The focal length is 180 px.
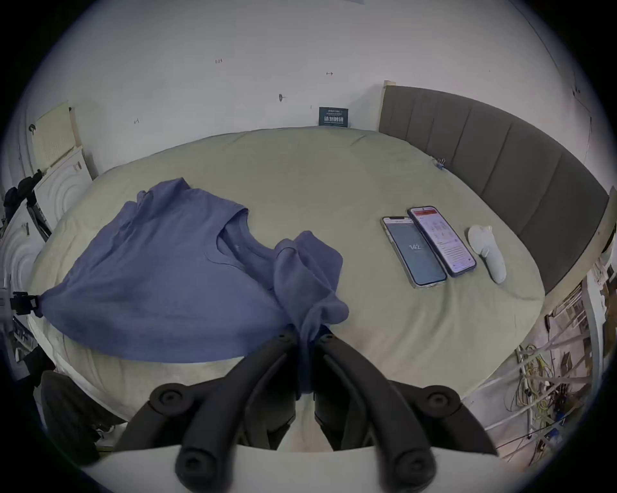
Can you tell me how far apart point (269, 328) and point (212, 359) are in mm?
76

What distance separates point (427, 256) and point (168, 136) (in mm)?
1396

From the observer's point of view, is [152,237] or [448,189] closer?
[152,237]

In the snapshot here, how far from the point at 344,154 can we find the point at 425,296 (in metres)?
0.476

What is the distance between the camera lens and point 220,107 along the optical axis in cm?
76.3

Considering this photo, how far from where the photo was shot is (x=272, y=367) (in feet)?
0.221

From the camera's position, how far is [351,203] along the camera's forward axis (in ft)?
1.110

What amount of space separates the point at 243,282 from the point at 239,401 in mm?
159

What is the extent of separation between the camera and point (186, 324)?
16.4 centimetres

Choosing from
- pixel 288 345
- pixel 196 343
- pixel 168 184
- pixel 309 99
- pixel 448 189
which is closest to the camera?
pixel 288 345

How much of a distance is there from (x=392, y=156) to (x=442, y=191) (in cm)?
22.4

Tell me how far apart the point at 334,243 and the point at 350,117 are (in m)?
1.038

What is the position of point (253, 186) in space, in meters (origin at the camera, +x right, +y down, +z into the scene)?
(-0.121, -0.132, 0.374)

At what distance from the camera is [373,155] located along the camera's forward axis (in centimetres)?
52.0

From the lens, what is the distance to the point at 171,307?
17.7 centimetres

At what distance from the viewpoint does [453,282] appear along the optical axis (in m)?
0.218

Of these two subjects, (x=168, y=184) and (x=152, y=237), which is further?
(x=168, y=184)

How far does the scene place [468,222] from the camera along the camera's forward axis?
30.0cm

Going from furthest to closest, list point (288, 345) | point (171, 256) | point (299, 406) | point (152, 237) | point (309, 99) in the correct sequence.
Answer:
point (309, 99) → point (152, 237) → point (171, 256) → point (299, 406) → point (288, 345)

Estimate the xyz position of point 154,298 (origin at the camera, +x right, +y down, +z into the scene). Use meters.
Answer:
(-0.207, 0.070, 0.182)

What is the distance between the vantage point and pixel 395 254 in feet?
0.853

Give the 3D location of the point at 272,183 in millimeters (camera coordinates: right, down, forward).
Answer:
(-81, -142, 385)
